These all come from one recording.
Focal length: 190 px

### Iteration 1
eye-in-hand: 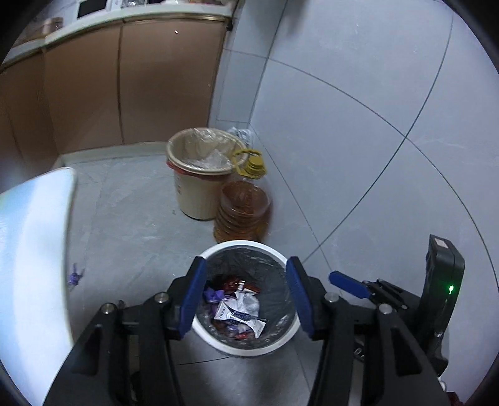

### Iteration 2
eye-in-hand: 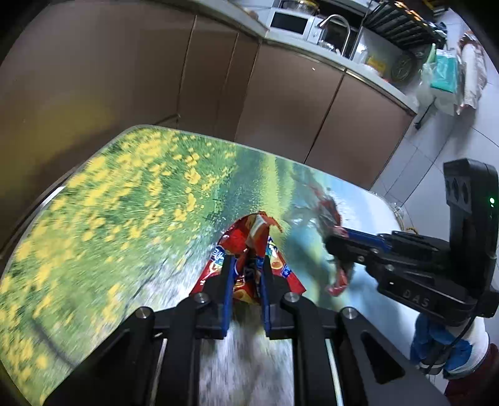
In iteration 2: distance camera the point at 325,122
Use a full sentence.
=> The camera sees the point at 325,122 at a depth of 0.877 m.
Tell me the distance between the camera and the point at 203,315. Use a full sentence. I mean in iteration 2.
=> Seen from the camera, the point at 203,315 lies at a depth of 0.067 m.
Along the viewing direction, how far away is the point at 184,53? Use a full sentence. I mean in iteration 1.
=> The z-distance from the camera to the point at 184,53 is 0.569 m.
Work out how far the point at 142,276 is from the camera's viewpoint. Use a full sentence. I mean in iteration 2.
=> Measured from the camera, the point at 142,276 is 0.144 m away.
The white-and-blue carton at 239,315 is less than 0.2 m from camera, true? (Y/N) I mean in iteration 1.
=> N
